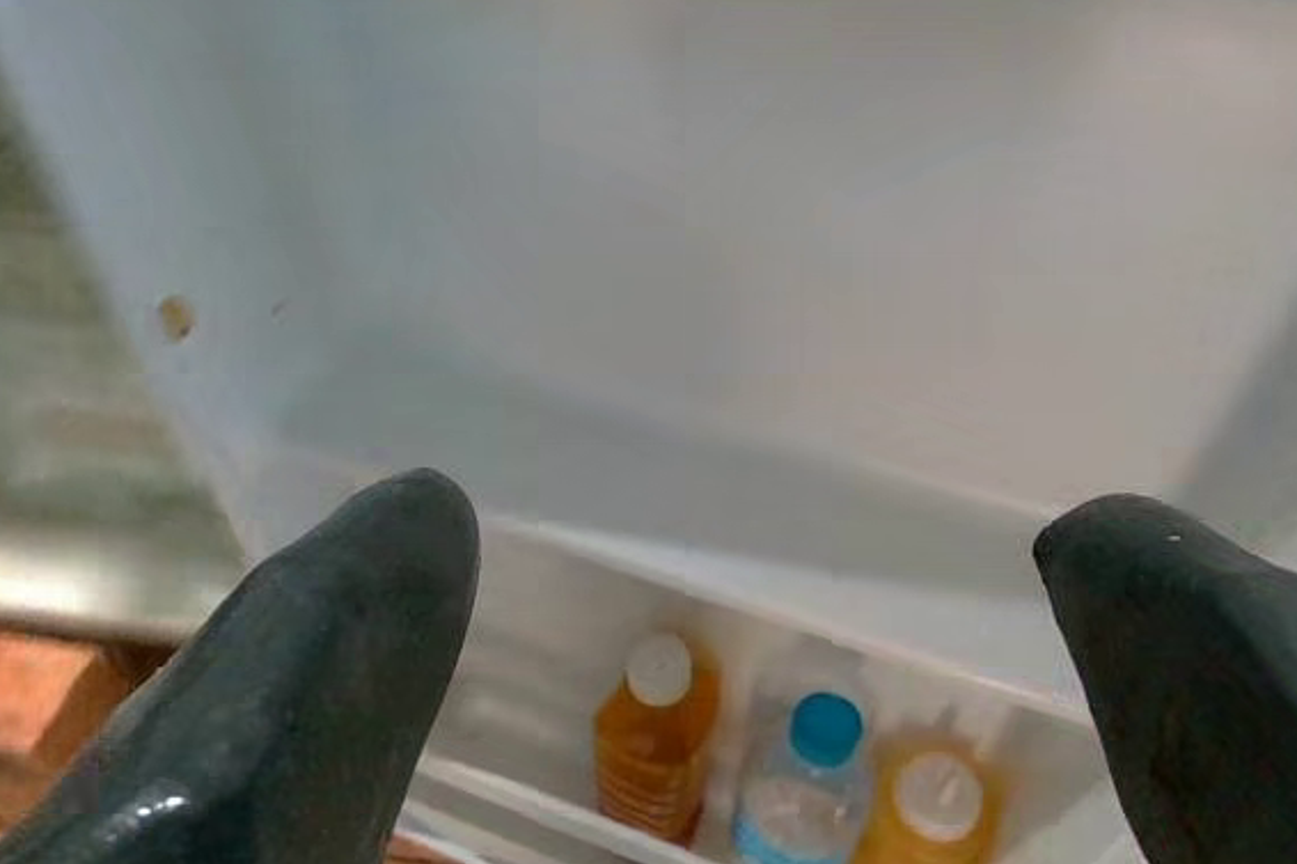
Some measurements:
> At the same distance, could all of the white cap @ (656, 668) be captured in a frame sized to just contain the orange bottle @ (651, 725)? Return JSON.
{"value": "yes"}
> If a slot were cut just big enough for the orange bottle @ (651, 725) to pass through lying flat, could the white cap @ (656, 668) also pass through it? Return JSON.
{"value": "yes"}
